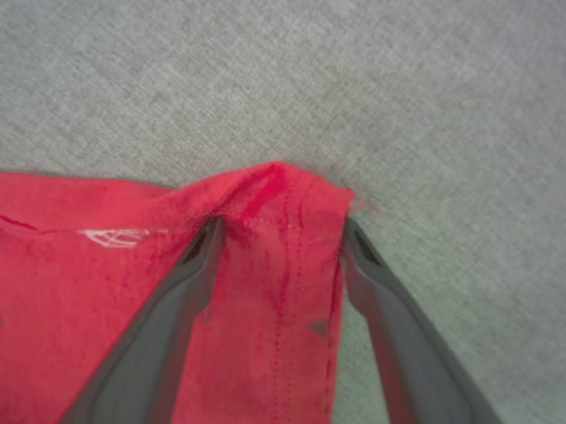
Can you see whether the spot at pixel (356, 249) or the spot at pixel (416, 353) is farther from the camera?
The spot at pixel (356, 249)
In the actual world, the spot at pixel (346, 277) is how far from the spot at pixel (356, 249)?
0.9 cm
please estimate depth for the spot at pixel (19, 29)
8.3 cm
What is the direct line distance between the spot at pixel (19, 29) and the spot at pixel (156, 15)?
4.3 cm
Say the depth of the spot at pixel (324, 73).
9.4 cm
